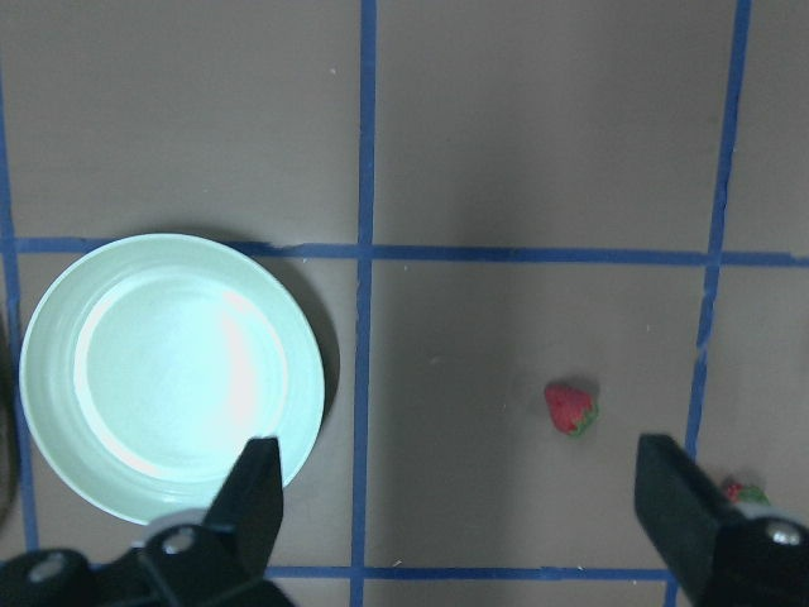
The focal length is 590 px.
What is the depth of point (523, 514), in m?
0.436
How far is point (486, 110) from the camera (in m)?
0.385
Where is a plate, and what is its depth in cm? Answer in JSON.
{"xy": [170, 353], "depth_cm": 40.3}
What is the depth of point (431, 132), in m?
0.387
